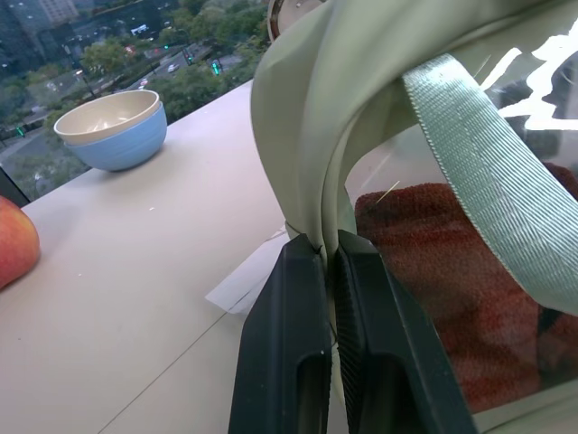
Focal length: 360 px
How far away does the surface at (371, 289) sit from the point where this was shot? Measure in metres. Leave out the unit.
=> 0.068
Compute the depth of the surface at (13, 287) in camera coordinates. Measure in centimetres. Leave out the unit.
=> 31.4
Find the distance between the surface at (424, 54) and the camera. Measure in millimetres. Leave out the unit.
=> 85
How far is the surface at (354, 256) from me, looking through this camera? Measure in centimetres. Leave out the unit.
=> 7.6
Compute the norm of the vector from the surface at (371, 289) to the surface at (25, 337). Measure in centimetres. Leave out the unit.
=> 29.1
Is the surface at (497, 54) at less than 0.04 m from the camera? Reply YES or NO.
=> NO
